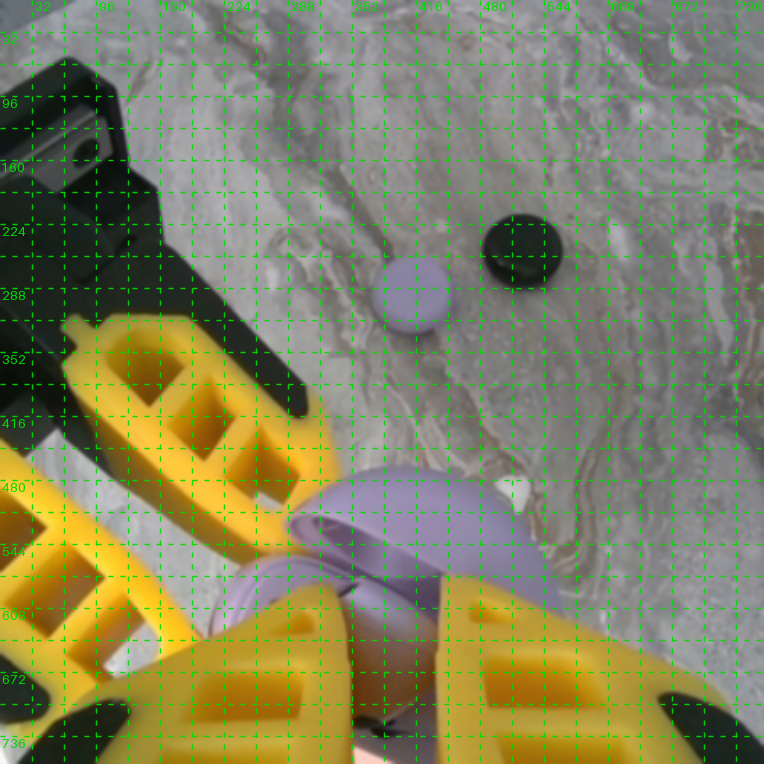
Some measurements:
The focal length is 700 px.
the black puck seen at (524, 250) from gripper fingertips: 35.9 centimetres.
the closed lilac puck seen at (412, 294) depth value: 41.9 centimetres.
